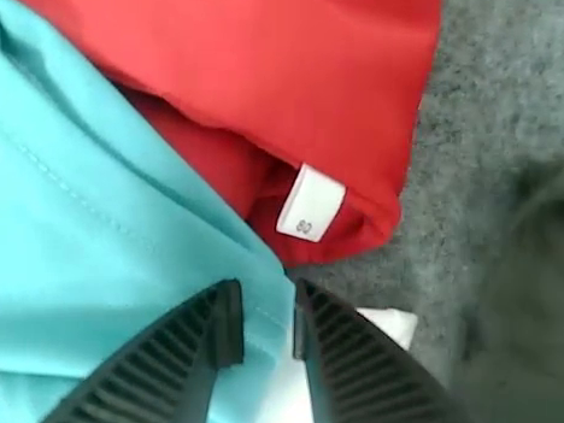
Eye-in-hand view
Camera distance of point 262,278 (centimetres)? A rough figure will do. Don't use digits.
fourteen centimetres

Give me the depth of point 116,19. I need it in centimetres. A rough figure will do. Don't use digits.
twelve centimetres

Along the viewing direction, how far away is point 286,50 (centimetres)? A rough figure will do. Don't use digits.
twelve centimetres

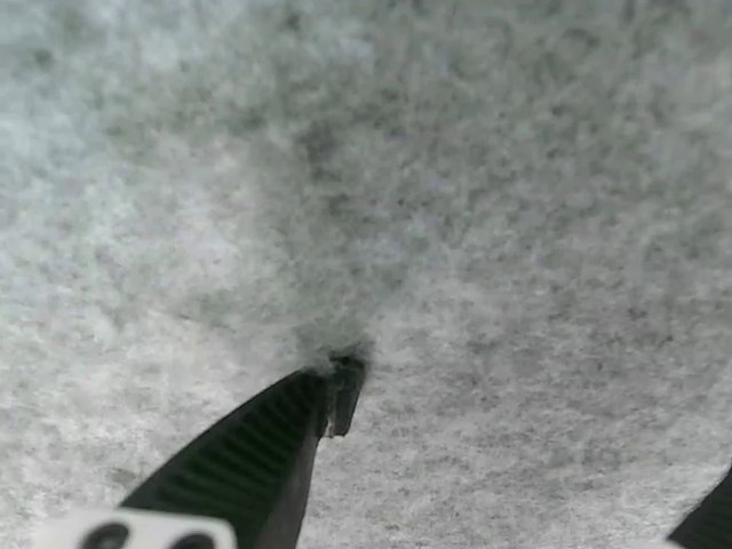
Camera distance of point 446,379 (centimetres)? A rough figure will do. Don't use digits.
thirteen centimetres

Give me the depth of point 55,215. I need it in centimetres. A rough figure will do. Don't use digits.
eleven centimetres

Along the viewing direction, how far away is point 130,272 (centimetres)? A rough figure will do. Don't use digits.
twelve centimetres

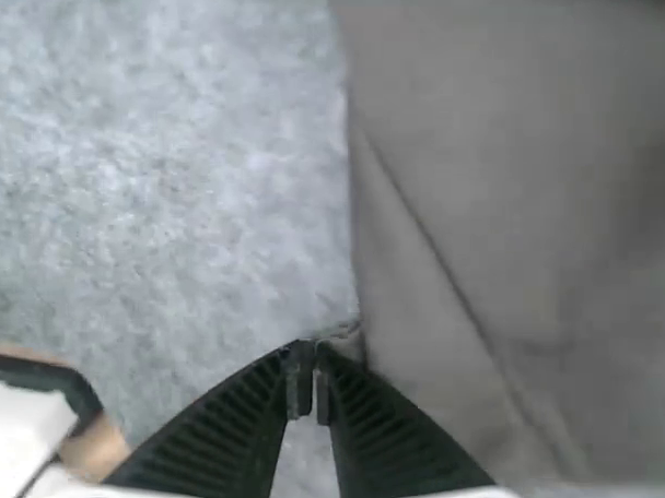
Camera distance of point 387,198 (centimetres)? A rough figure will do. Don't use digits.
twelve centimetres

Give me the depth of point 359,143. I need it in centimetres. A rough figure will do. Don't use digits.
twelve centimetres

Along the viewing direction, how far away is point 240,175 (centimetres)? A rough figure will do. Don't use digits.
twelve centimetres

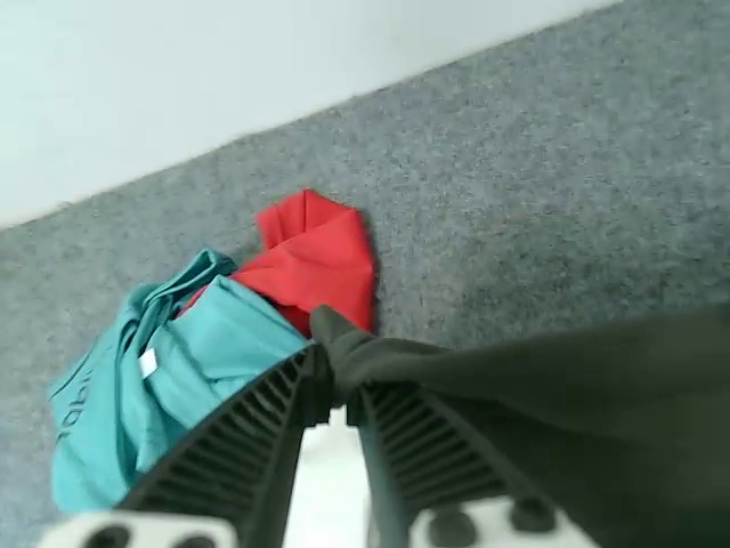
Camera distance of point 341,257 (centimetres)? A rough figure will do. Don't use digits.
thirty-three centimetres

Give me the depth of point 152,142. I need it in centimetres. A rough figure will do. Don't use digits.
forty-two centimetres

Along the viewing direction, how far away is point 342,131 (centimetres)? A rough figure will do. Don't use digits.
thirty-six centimetres

